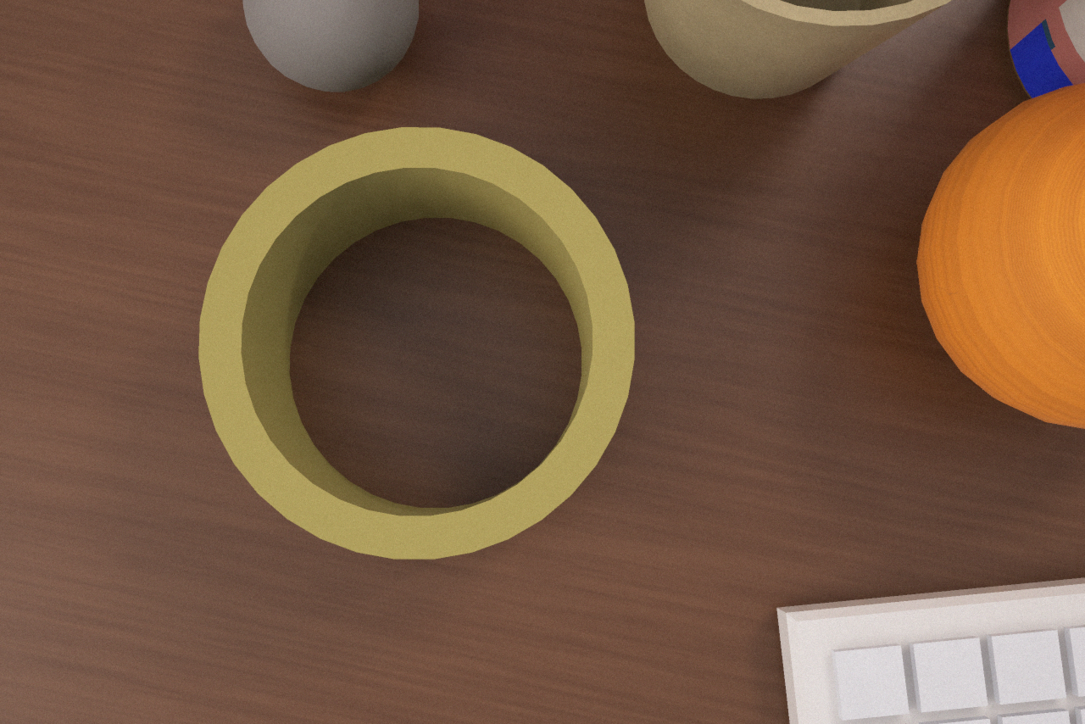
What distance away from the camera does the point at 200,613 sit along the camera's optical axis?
0.910 ft

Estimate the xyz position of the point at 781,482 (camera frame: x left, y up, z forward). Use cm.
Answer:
(-6.2, -3.1, 28.2)

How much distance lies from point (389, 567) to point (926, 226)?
0.155m

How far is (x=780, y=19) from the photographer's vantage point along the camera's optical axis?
0.703 feet

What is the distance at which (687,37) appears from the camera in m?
0.261

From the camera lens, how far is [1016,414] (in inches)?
11.22

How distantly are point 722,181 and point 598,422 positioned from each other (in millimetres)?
89

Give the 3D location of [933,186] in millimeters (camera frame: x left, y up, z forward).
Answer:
(-104, 47, 291)

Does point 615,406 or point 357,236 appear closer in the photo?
point 615,406

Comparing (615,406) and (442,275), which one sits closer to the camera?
(615,406)

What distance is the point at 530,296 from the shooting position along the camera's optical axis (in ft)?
0.939

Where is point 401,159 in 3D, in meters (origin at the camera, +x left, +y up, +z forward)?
(0.031, 0.044, 0.240)

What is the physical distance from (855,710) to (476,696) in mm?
92

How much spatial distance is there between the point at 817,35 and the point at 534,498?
11.2 centimetres

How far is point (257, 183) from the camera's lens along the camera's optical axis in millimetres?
288

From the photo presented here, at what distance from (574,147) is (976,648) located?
0.160m

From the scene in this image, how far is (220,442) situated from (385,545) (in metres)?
0.072

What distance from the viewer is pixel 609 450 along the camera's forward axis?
0.927 ft

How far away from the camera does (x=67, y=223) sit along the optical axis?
0.287m

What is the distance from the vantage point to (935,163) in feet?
0.955
